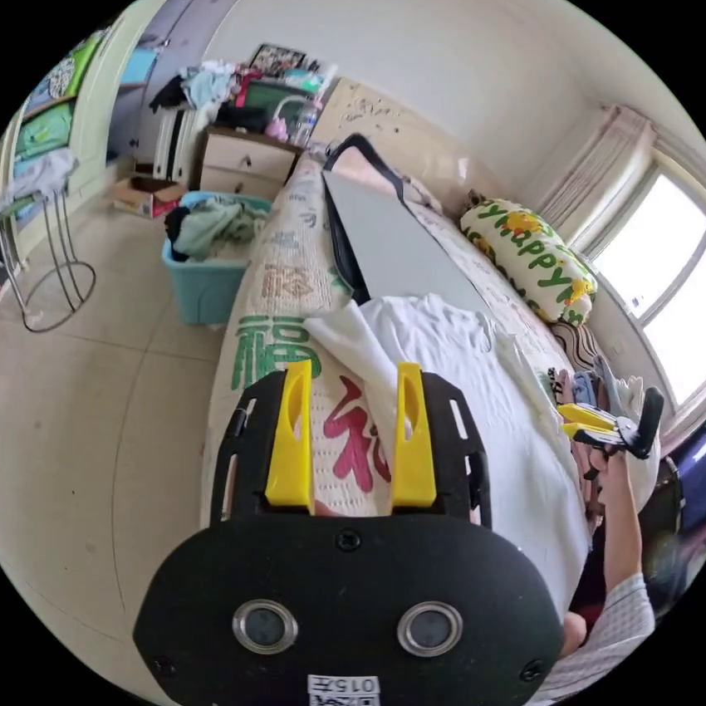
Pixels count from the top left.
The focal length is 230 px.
As far as I can tell, point (234, 448) is 0.07m from the camera.
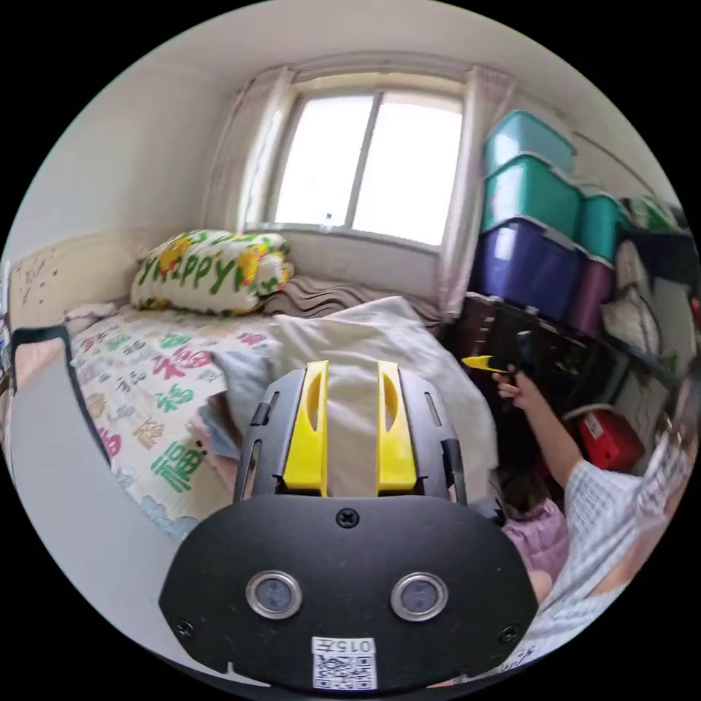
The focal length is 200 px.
As far as I can tell, point (280, 241) is 1.12m from the camera.
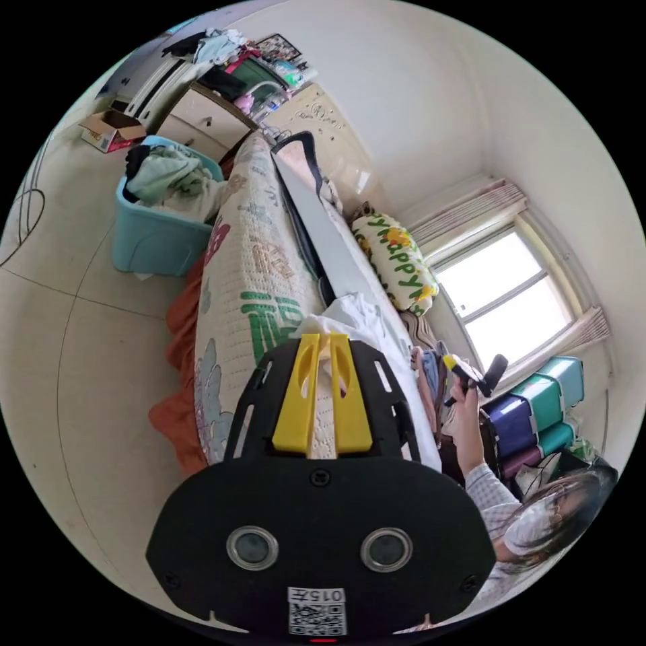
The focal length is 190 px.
As far as I can tell, point (386, 447) is 0.06m from the camera.
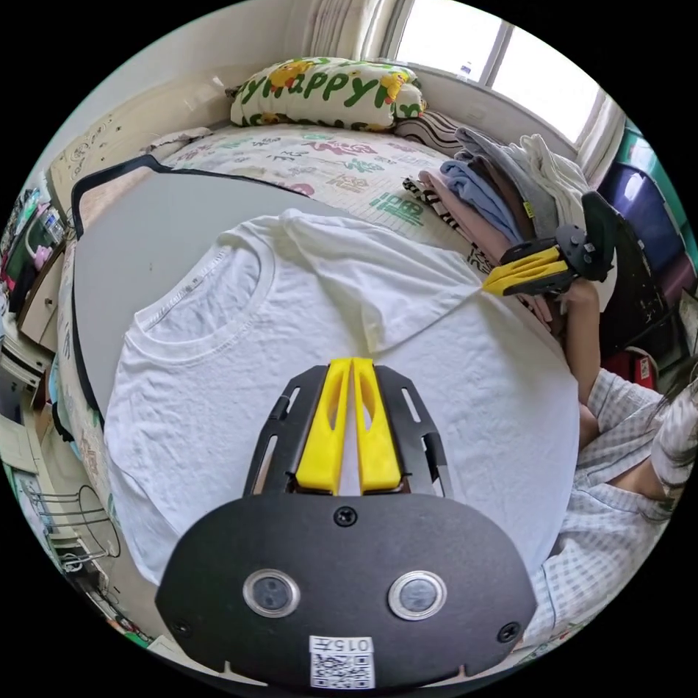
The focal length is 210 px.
As far as I can tell, point (288, 299) is 0.21m from the camera.
